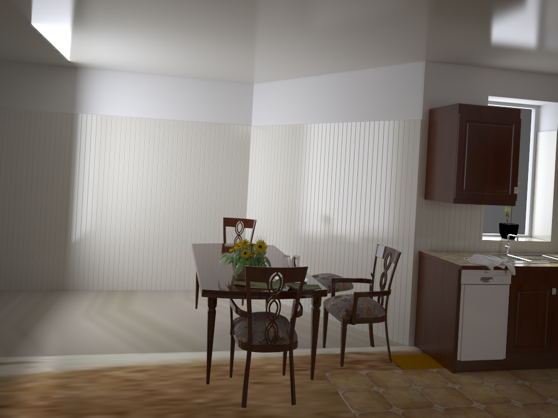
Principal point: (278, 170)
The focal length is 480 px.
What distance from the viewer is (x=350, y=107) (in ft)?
15.4

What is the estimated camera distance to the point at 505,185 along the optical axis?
3797 millimetres

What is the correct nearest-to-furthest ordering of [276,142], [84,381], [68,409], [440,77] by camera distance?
[68,409] → [84,381] → [440,77] → [276,142]

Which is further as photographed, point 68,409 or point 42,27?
point 42,27

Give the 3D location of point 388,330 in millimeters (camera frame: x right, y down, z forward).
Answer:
(975, 1418, 4276)

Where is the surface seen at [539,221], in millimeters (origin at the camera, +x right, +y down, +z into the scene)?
(2472, 487, 4566)

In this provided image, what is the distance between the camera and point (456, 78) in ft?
13.8

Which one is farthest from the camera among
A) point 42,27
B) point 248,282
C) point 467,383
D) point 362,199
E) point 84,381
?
point 362,199

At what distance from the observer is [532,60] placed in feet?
12.8

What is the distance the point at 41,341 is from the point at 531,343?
382 cm

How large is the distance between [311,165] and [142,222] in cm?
205

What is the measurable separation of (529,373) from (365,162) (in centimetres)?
213

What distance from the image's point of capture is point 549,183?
14.7ft

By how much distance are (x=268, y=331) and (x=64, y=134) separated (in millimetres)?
3757

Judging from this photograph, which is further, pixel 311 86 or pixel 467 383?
pixel 311 86

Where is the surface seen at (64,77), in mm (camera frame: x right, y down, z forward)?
(-2343, -1023, 5264)

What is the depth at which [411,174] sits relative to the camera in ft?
13.7

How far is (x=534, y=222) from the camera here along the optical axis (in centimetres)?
463

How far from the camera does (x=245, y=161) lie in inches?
224

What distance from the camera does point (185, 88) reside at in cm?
554

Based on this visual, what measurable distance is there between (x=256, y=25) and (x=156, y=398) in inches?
99.5

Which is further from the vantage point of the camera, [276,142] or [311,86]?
[276,142]

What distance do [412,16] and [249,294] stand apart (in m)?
1.94
